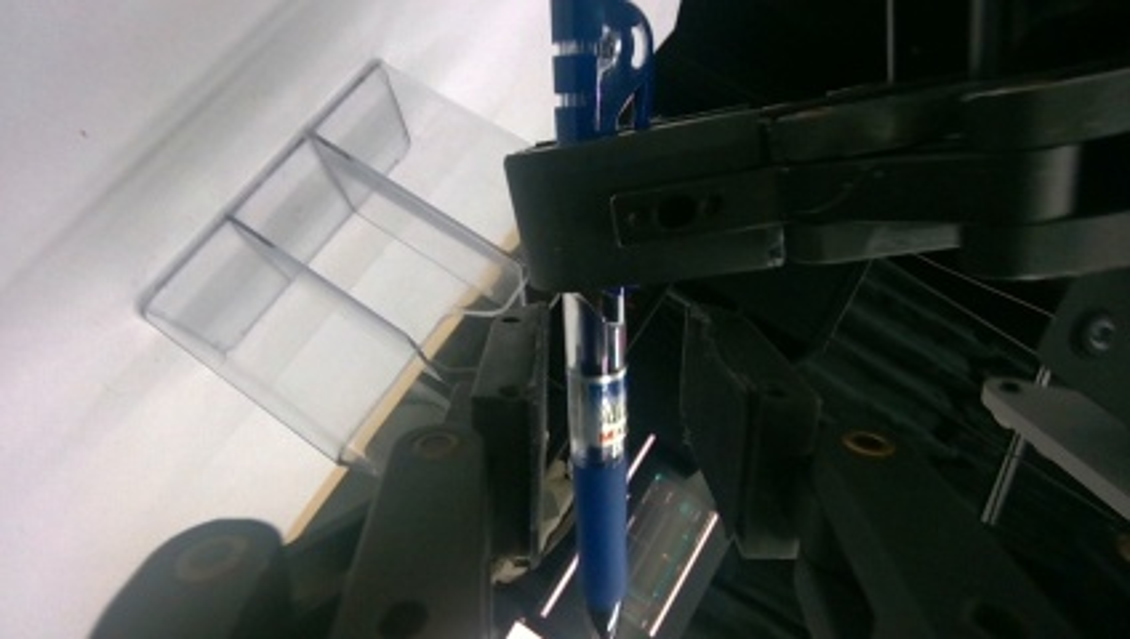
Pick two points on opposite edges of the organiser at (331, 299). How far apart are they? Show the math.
Physical size ~ 12.2 cm
Opposite edges: (248, 395), (499, 130)
Size in pixels = sqrt((499 - 248)**2 + (395 - 130)**2) = 365 px
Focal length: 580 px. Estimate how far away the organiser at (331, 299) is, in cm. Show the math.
Distance = focal length * physical size / size in pixels = 580 * 12.2 / 365 = 19.4 cm
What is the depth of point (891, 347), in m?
2.217
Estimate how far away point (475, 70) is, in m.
0.290
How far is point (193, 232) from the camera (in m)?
0.192
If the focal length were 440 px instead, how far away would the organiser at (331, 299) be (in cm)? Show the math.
Distance = focal length * physical size / size in pixels = 440 * 12.2 / 365 = 14.7 cm
